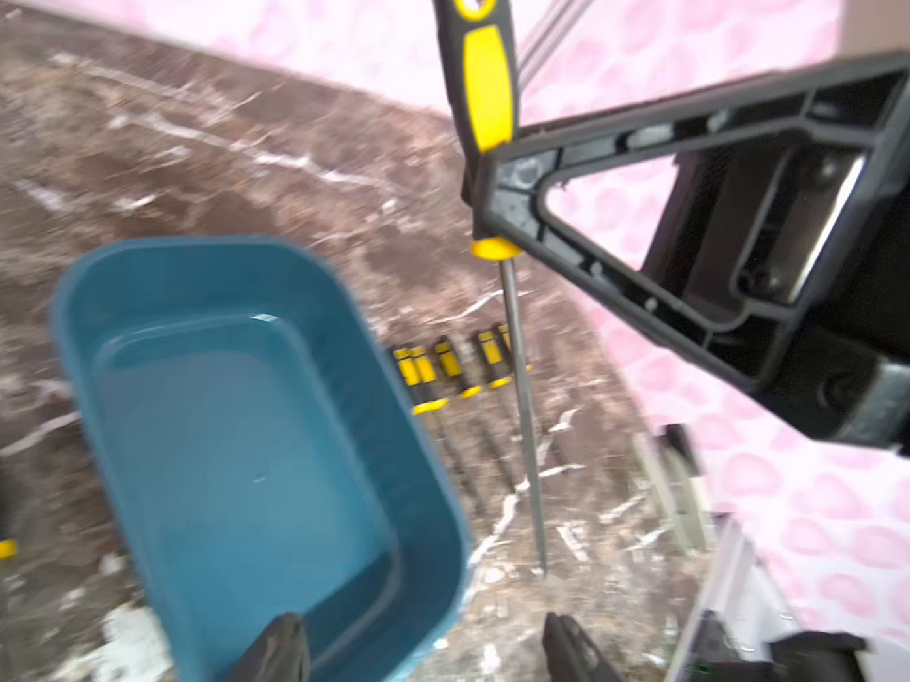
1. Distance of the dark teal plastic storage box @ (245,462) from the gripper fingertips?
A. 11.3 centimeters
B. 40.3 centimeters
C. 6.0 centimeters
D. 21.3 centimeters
D.
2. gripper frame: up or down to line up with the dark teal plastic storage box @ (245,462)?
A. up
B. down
B.
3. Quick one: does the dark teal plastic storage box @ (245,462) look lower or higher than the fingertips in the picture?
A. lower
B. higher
B.
